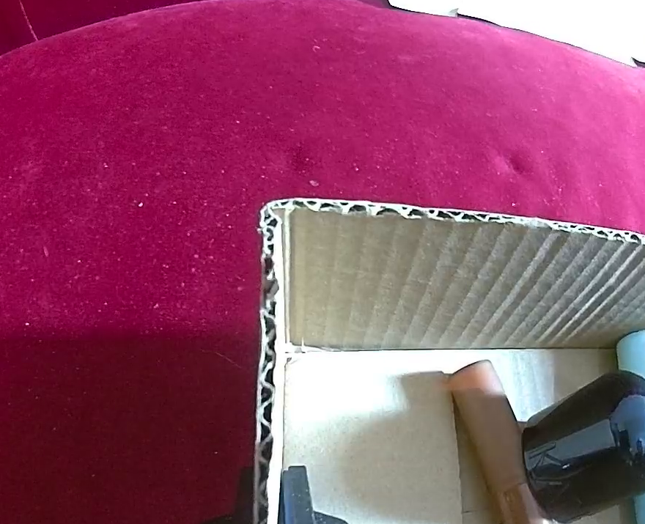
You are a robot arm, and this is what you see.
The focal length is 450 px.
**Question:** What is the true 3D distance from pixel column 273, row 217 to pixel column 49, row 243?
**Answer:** roughly 12.9cm

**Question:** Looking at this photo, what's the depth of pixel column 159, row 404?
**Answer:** 13.2cm from the camera.

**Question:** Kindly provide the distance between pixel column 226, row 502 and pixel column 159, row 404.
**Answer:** Close to 3.9cm.

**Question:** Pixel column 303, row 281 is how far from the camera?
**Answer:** Somewhere near 11.5cm.

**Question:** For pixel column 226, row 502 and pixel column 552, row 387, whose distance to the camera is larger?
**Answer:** Pixel column 552, row 387 is farther.

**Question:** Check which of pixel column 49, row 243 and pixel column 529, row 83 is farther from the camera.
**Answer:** It's pixel column 529, row 83.

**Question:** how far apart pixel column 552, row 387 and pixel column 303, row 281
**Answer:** About 10.1cm apart.

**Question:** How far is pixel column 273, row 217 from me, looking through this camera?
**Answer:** Somewhere near 9.4cm.

